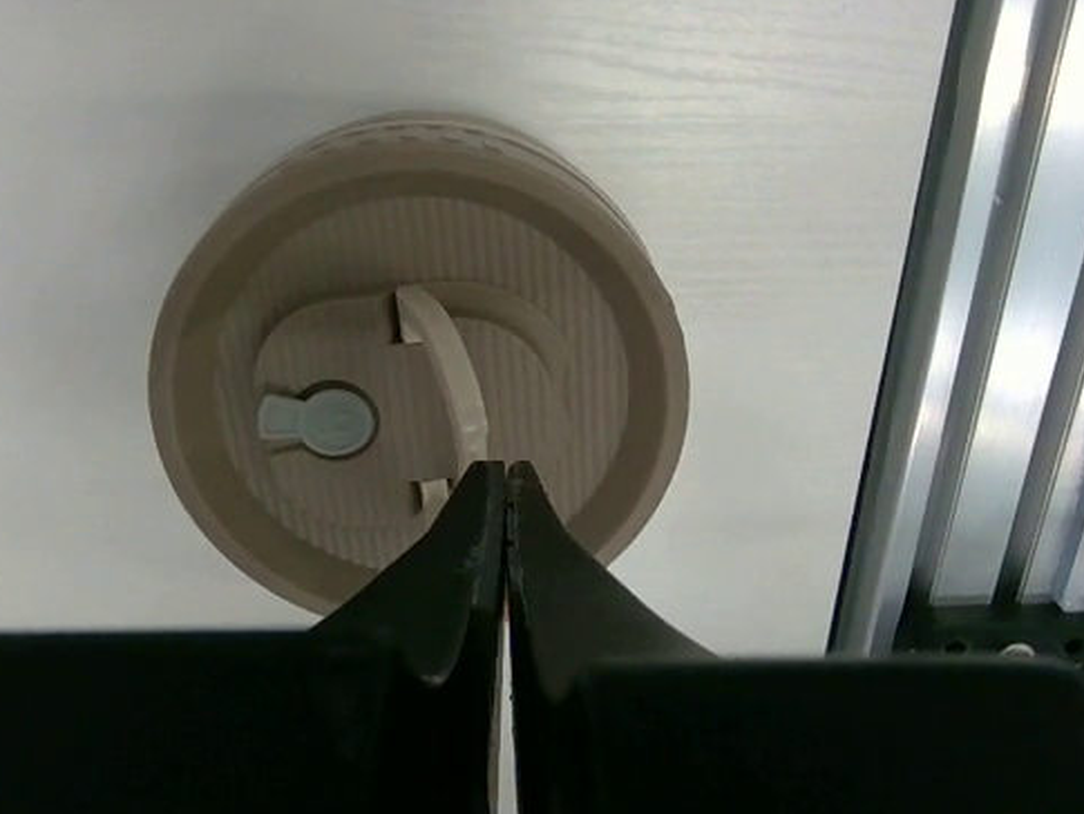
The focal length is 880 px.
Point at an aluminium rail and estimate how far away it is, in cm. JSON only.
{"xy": [1044, 282], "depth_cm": 24.5}
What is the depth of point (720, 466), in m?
0.265
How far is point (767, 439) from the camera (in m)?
0.262
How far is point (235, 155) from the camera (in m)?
0.223
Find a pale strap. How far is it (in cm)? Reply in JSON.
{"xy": [445, 374], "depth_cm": 16.9}
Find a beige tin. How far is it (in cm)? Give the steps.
Position in the image: (597, 441)
Edge pixels: (150, 400), (674, 307)
Apparent size = √((674 − 150)² + (400 − 307)²) = 532 px
Real size ≈ 11.1 cm
Depth = focal length × real size / apparent size = 880 × 11.1 / 532 = 18.4 cm
